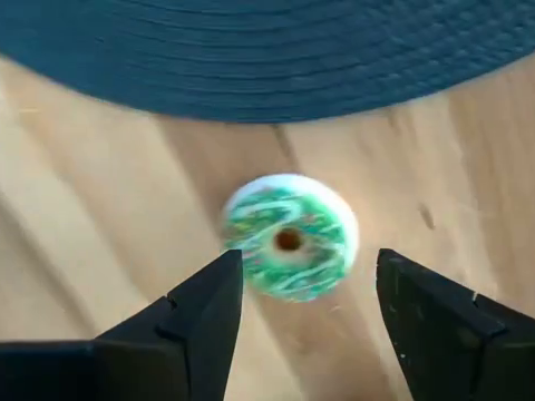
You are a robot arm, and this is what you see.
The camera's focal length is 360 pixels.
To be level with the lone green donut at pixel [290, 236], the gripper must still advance three centimetres.
